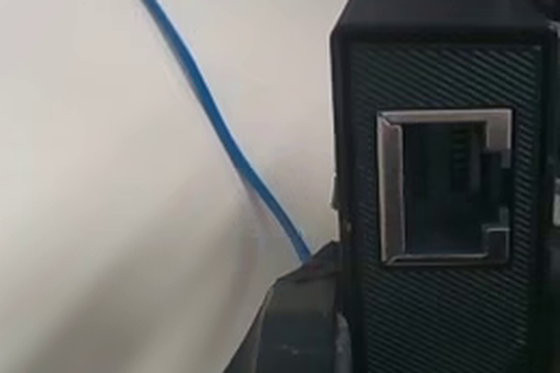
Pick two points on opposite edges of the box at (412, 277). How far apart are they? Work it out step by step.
Actual size ≈ 2.0 cm
Endpoints: (341, 277), (543, 277)
Apparent size = 543 - 341 = 202 px
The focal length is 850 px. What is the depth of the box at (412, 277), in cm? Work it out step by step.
Depth = focal length * actual size / apparent size = 850 * 2.0 / 202 = 8.4 cm
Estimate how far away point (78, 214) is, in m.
0.288
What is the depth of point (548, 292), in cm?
8.4
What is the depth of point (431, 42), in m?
0.080
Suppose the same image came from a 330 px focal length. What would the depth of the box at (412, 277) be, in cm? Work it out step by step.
Depth = focal length * actual size / apparent size = 330 * 2.0 / 202 = 3.3 cm
